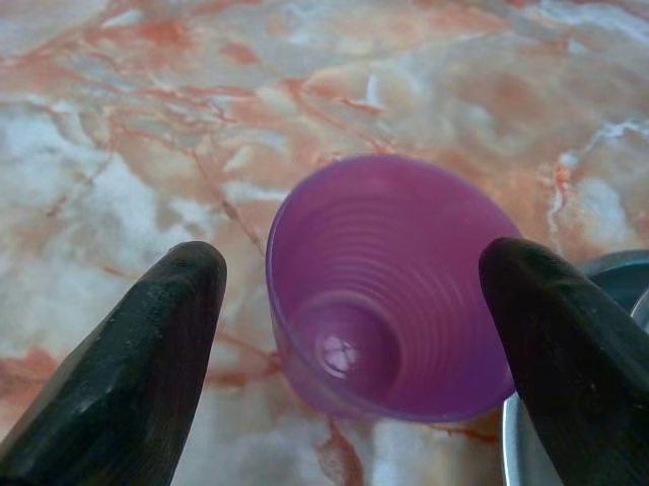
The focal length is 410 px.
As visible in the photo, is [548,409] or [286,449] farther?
[286,449]

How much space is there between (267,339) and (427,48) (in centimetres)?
25.6

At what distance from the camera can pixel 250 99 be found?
25.5cm

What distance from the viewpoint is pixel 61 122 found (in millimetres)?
225

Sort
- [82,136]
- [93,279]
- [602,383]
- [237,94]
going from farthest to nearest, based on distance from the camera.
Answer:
[237,94], [82,136], [93,279], [602,383]

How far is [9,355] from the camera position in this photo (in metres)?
0.161

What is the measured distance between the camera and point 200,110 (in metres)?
0.244

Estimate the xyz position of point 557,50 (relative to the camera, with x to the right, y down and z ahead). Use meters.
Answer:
(0.190, -0.161, 0.340)

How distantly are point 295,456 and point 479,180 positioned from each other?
7.11 inches

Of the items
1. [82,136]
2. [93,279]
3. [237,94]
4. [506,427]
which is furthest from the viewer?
[237,94]

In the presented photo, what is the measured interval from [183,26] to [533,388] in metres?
0.307

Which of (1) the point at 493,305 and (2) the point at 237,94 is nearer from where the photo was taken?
(1) the point at 493,305

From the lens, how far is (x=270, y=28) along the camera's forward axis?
0.297 meters

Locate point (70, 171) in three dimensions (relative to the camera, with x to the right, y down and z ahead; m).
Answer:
(-0.132, -0.037, 0.209)

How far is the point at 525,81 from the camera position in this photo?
0.309 m

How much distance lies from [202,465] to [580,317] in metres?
0.140

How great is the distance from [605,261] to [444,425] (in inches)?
4.15

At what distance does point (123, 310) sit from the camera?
6.9cm

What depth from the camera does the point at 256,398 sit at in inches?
6.50

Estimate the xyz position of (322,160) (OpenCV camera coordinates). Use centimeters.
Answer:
(-0.3, -4.8, 23.7)

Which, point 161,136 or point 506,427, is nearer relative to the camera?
point 506,427

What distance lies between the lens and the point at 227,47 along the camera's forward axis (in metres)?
0.279

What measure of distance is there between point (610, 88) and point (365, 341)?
0.302 m
